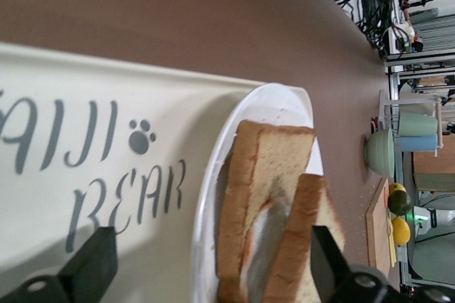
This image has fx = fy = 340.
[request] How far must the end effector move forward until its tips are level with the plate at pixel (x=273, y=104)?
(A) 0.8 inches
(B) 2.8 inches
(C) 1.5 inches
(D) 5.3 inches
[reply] D
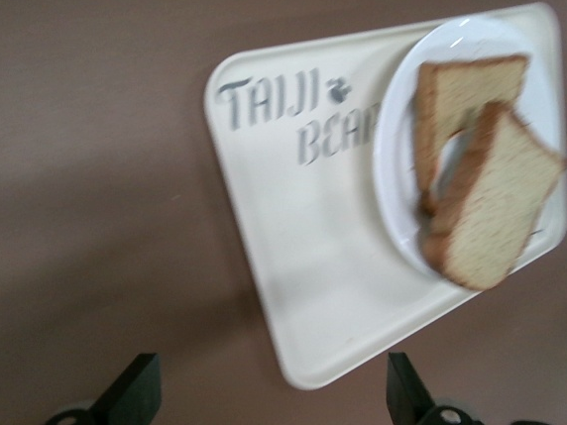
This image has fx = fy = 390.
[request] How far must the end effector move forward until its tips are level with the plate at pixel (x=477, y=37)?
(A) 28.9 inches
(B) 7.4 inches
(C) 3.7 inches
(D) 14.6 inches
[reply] B
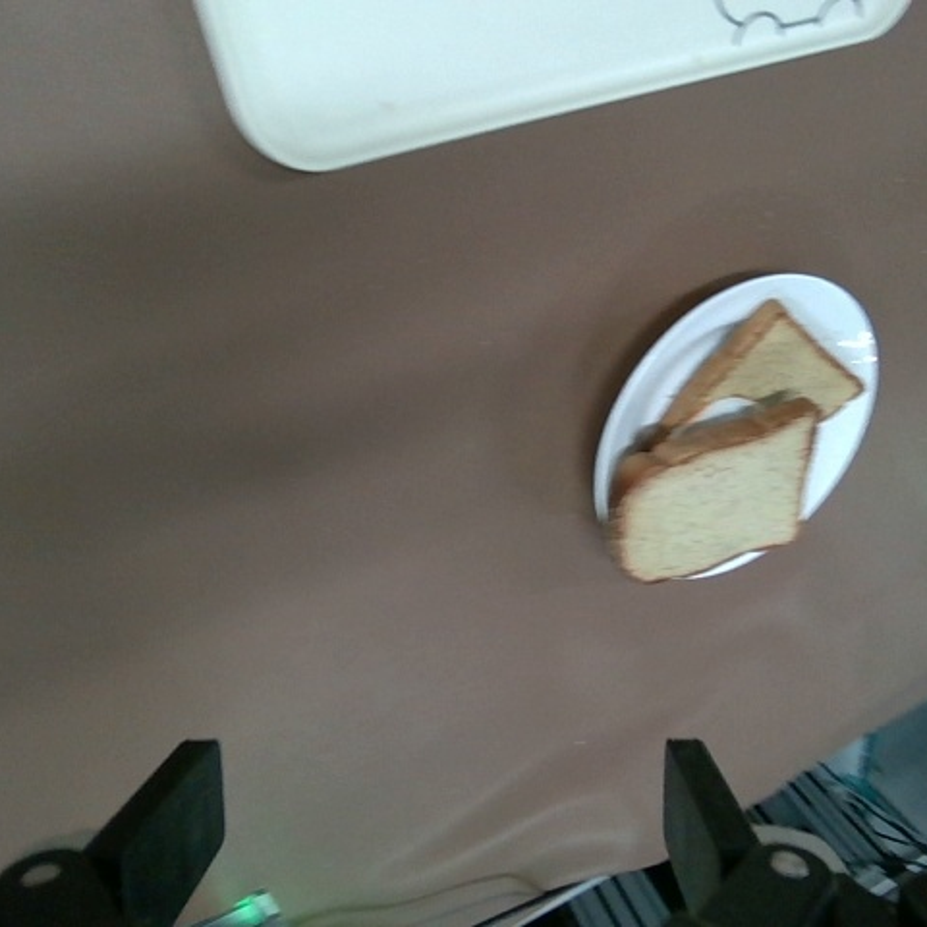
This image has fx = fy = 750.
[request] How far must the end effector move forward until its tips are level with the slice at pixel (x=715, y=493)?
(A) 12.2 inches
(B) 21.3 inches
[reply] A
